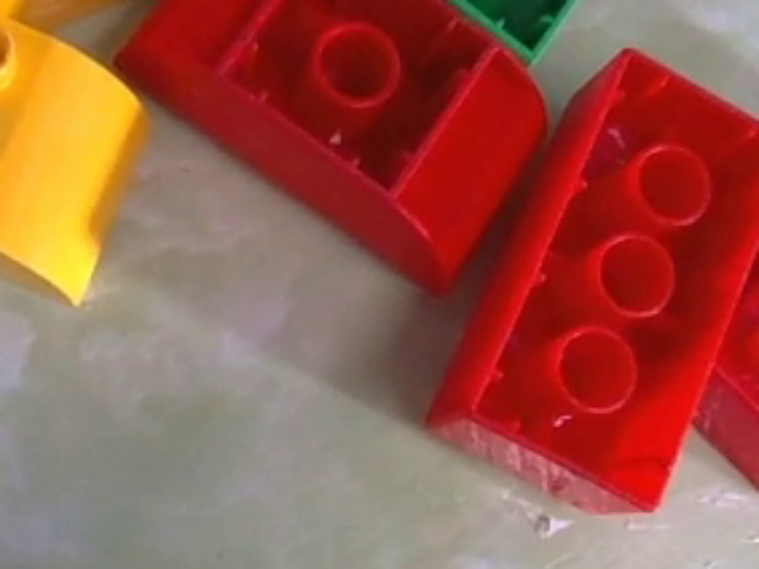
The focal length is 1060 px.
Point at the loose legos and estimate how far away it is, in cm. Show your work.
Pixel: (615, 277)
Opposite edges: (510, 234), (725, 330)
Size in the image = sqrt((725 - 510)**2 + (330 - 234)**2) = 235 px
True size ~ 3.5 cm
Distance from the camera = focal length * true size / size in the image = 1060 * 3.5 / 235 = 15.8 cm
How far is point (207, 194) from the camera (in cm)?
17.0
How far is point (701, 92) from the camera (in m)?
0.16
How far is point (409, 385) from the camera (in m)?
0.17
